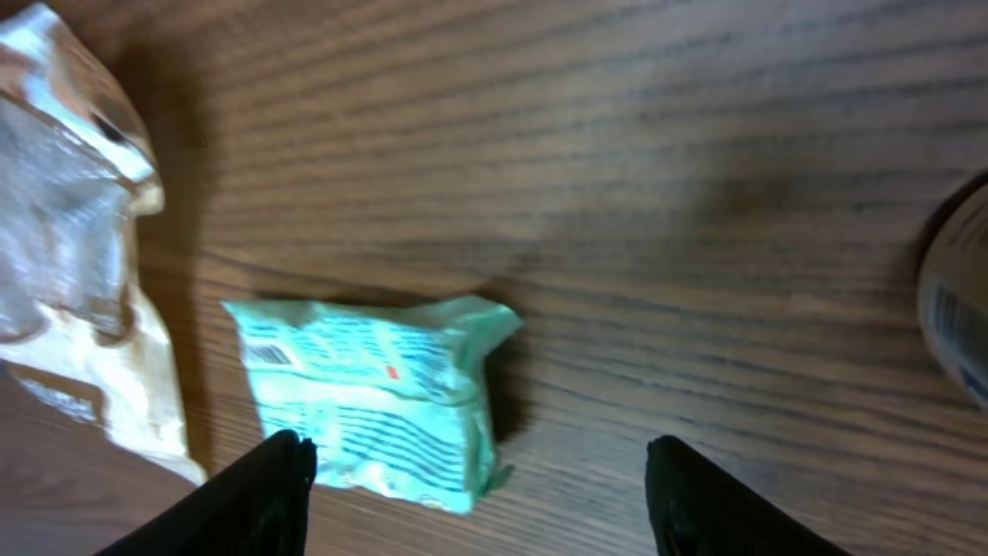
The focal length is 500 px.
tool tip to the packet near (365,372) along axis: 6cm
axial distance tip to the barcode near (269,354): 8cm
side shift to align with the barcode near (269,354): 8cm to the left
